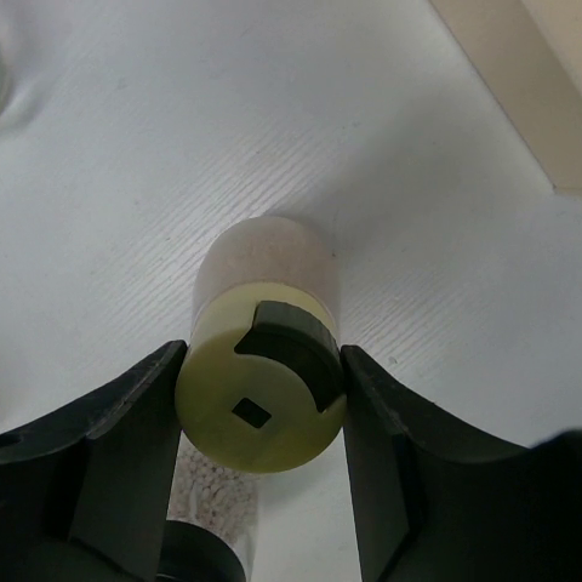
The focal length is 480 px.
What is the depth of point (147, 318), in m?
0.27
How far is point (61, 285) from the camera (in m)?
0.27
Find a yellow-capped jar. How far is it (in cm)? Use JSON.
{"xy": [257, 417], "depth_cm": 12.1}
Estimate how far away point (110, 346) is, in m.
0.28
